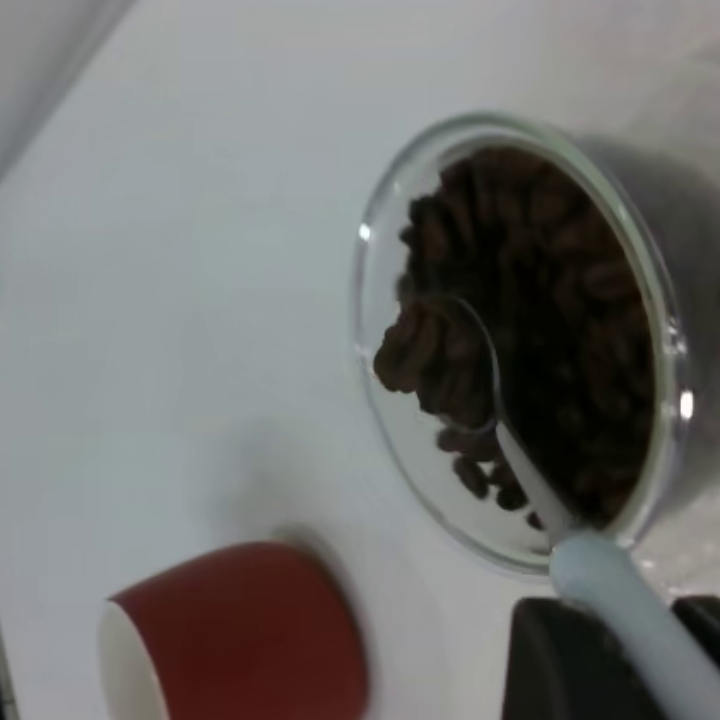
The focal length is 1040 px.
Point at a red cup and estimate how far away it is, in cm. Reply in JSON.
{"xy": [233, 655], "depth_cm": 38.3}
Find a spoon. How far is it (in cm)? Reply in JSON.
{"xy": [594, 573], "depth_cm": 12.2}
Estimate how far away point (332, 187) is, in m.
0.371
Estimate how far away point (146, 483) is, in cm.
59.0
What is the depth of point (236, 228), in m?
0.437
